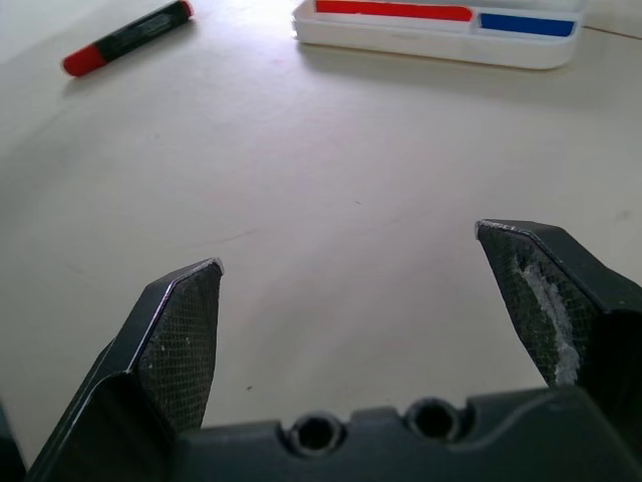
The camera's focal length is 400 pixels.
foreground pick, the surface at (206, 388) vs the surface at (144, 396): The surface at (144, 396)
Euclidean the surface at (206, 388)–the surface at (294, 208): 12.1 cm
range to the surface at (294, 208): 19.3 cm
